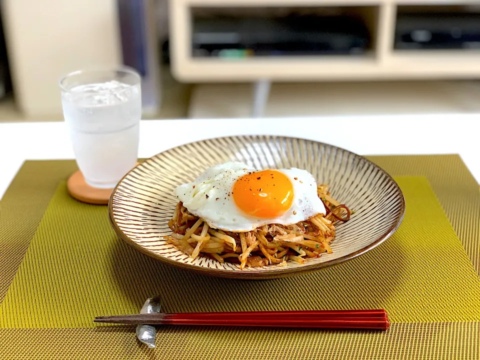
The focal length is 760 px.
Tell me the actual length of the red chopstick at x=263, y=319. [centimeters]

close to 22.7 cm

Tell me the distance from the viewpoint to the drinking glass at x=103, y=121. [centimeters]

74.8 cm from the camera.

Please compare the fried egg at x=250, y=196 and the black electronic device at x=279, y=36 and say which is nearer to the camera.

the fried egg

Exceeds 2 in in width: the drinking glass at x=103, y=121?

Yes.

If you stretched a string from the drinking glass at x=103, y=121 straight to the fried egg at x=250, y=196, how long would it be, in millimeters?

I get 193 mm.

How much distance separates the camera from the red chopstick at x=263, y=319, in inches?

Maybe 22.9 in.

